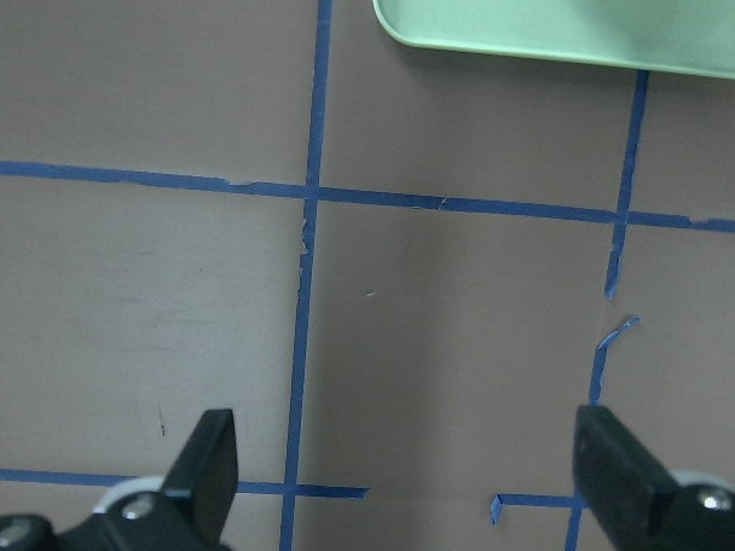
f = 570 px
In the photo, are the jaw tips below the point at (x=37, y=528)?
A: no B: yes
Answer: A
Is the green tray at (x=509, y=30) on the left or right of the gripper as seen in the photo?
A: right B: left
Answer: A
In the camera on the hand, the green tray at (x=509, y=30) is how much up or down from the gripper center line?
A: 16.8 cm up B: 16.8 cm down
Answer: A
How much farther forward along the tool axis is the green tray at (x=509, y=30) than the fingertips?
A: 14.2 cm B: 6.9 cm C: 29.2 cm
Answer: C
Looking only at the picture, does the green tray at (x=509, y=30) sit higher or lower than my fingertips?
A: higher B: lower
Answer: A
